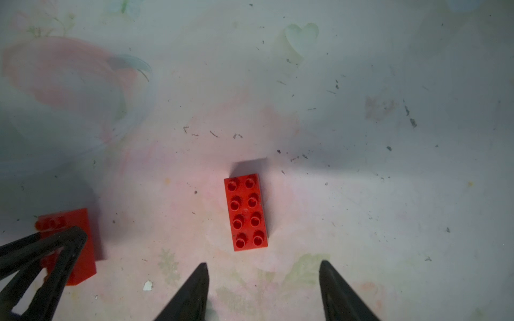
Input: The free red brick at pixel [246, 212] is on the left or the right of the end effector?
Output: left
Input: With 3 cm more along my pointing direction, would I still be short of the free red brick at pixel [246, 212]?
Output: Yes
